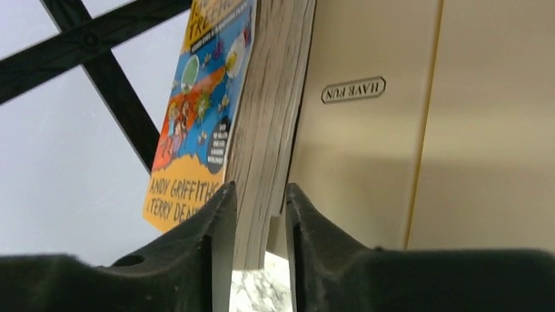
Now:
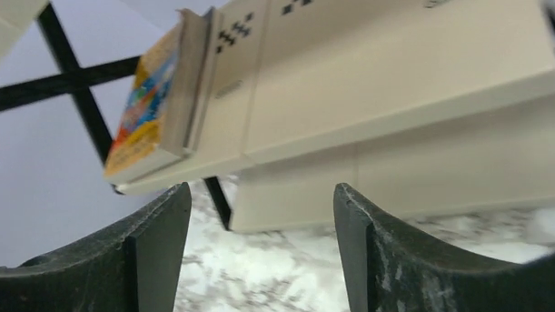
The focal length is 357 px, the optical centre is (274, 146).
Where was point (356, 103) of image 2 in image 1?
out of view
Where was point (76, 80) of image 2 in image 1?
[87, 40]
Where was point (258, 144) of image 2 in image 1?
hidden
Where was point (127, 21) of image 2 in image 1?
out of view
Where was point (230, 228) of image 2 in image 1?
hidden
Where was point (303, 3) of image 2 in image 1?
out of view
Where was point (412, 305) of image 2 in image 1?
on the gripper
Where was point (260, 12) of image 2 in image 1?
out of view
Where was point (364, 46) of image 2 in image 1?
out of view
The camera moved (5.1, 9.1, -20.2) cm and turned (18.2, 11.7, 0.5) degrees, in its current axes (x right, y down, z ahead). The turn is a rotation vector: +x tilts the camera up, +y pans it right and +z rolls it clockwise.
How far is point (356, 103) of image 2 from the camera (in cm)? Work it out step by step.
In image 1: out of view, so can't triangulate
Depth ≈ 25.8 cm
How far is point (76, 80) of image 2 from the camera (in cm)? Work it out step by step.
In image 1: (87, 40)
Lens distortion: small
Corrected for the turn = (87, 40) rotated by (-18.2, -11.7, -0.5) degrees = (-8, 152)
Parallax in x = -8 - 76 = -84 px
Pixels from centre = -8 - 274 = -282 px
Depth = (focal length × move right - pixels from centre × move ahead) / parallax = (357 × 5.1 - (-282) × (-20.2)) / (-84) = (1820.7 - 5696.4) / (-84) = -3875.7 / (-84) = 46.1 cm
